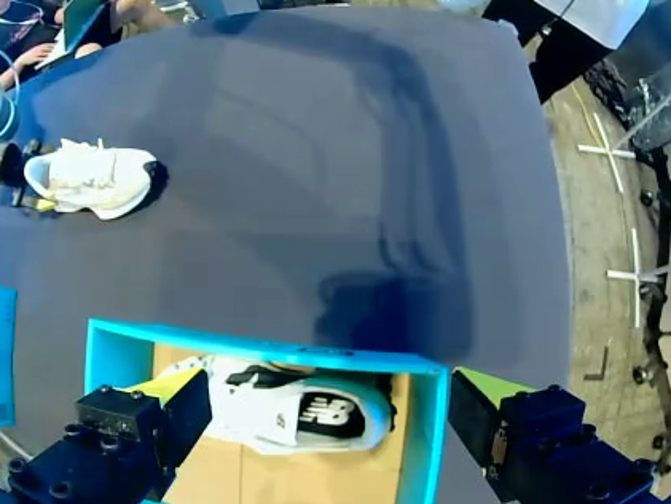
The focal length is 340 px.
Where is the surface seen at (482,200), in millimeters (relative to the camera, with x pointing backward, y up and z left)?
(-445, 73, -209)

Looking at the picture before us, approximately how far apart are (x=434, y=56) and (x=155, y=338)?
0.603 metres

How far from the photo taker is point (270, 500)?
0.363 metres

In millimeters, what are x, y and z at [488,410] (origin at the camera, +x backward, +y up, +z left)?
(-77, -43, -41)

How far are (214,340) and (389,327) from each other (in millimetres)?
212

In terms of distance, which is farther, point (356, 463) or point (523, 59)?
point (523, 59)

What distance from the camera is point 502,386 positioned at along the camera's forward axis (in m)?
0.086

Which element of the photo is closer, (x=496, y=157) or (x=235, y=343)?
(x=235, y=343)

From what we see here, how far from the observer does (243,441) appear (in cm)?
30.4

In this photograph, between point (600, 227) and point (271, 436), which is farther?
point (600, 227)

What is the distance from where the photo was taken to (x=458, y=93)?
49.0 centimetres

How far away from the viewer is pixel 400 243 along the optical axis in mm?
438

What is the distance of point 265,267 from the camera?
44.3cm

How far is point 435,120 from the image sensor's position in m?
0.480

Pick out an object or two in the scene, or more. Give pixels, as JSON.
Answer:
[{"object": "blue shoebox", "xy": [262, 348]}]

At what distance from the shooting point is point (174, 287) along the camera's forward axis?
44.5cm

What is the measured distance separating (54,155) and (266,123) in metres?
0.388

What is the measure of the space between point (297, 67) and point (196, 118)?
0.195 m
